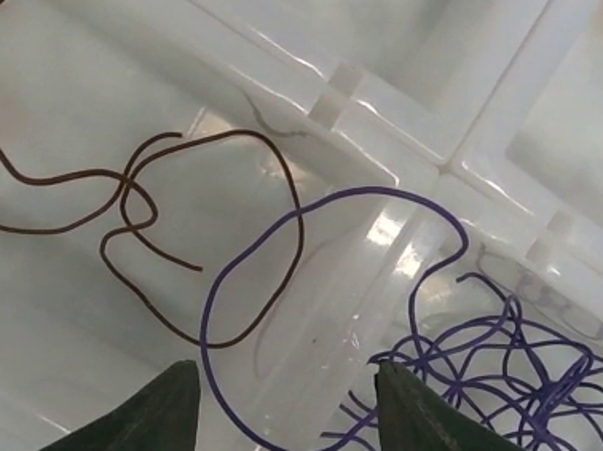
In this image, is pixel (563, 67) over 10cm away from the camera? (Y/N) Y.
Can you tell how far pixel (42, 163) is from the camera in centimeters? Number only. 22.8
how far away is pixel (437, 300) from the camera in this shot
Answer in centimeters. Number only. 24.9
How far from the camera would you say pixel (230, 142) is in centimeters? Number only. 23.5
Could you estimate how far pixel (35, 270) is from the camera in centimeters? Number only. 23.0
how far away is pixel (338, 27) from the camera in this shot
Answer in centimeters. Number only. 24.0
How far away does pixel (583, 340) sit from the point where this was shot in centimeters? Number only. 24.1
